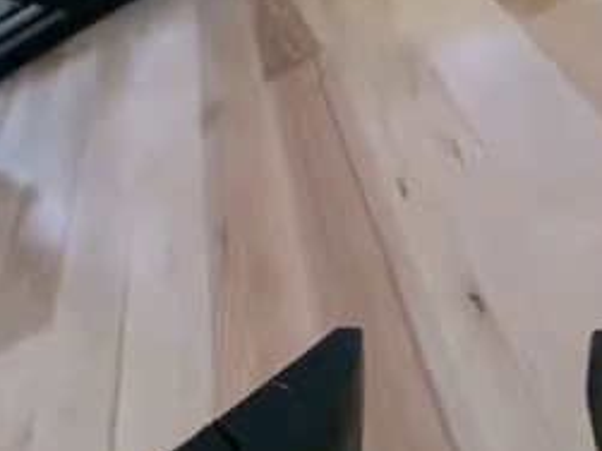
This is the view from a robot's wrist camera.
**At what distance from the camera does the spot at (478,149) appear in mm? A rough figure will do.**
313 millimetres

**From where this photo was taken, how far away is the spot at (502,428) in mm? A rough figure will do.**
219 millimetres

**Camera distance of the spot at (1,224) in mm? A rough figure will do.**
507 millimetres

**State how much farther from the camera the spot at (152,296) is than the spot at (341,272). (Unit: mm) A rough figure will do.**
59 millimetres

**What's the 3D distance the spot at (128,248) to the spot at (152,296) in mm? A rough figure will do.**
49 millimetres

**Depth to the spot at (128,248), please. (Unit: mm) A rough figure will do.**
403 millimetres

